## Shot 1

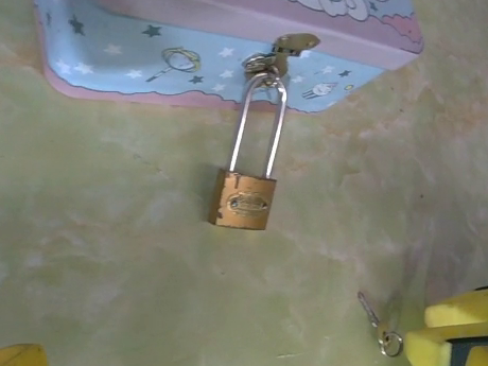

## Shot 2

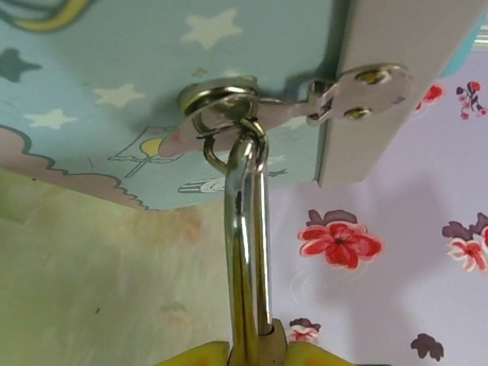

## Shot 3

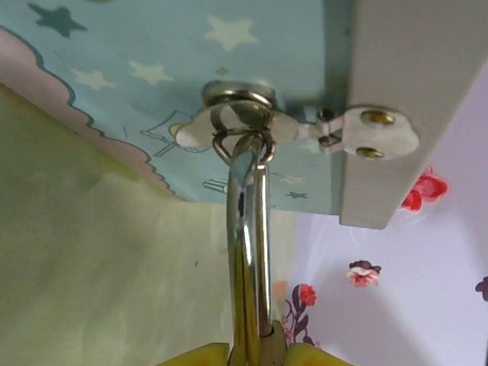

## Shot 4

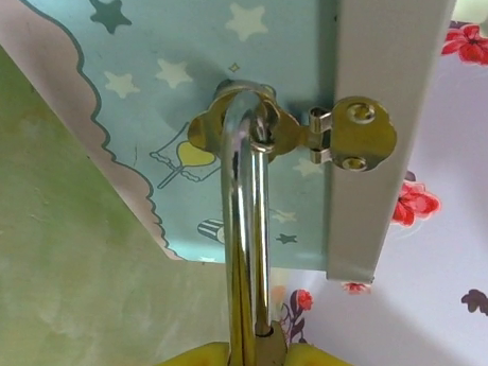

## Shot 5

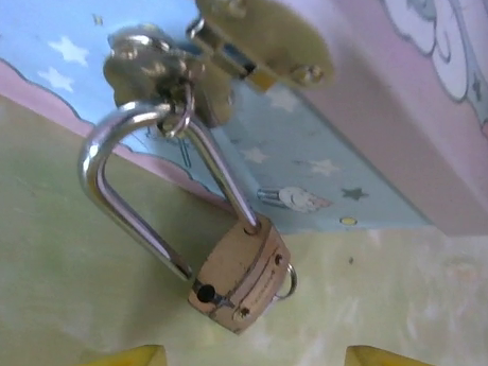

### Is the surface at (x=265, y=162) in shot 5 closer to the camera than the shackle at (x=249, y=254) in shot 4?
No.

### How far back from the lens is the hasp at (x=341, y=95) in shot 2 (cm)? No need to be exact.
Around 7 cm.

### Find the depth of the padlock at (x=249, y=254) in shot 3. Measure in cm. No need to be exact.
Around 6 cm.

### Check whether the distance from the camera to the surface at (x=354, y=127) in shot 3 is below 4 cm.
No.

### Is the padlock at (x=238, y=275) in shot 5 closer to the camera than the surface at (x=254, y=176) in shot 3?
No.

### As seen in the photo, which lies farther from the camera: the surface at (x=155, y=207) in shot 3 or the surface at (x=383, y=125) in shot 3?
The surface at (x=155, y=207) in shot 3.

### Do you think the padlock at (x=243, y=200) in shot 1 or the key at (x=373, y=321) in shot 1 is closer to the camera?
The padlock.

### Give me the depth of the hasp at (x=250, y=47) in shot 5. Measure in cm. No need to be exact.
Around 6 cm.

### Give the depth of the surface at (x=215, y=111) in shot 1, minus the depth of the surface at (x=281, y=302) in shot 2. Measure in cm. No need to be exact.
-35 cm.

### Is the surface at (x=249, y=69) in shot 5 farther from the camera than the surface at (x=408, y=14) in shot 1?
No.

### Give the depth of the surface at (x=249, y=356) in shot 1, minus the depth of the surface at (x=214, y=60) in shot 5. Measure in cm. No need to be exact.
12 cm.

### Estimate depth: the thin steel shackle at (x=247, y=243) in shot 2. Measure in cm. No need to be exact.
Around 6 cm.

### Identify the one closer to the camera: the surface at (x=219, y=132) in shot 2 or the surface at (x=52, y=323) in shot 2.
The surface at (x=219, y=132) in shot 2.

